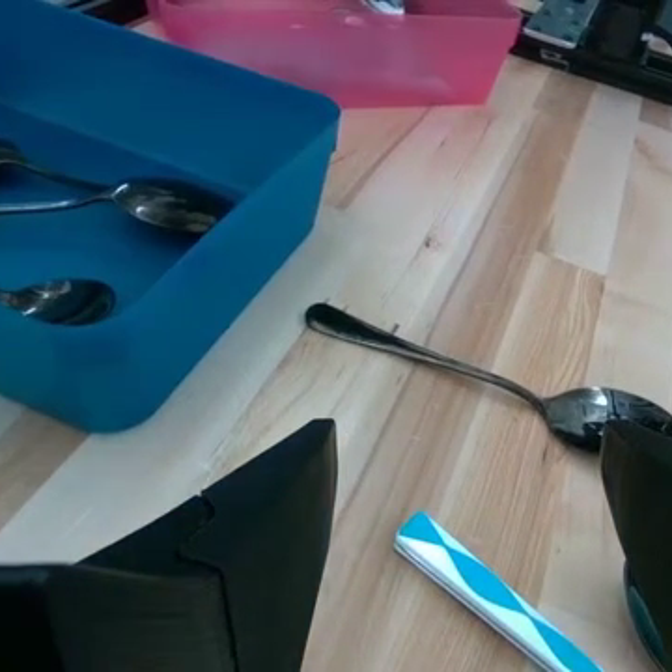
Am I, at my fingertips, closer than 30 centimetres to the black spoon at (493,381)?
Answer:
yes
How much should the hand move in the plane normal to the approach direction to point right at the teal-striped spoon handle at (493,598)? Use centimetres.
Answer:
The gripper should go 1.6 centimetres to the right and 9.2 centimetres down.
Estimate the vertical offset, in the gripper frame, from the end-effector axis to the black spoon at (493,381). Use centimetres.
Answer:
In gripper coordinates, the vertical correction needed to align with the black spoon at (493,381) is 5.6 centimetres down.
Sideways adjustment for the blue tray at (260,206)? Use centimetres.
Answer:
7.2 centimetres to the left, more or less.
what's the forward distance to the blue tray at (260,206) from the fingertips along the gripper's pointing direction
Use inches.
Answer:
Estimated 5.8 inches.
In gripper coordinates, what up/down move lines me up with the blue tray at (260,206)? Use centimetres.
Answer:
The gripper's vertical error to the blue tray at (260,206), expressed in its own frame, is 2.4 centimetres up.
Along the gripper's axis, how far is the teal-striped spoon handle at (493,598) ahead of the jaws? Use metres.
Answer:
0.062 metres ahead.
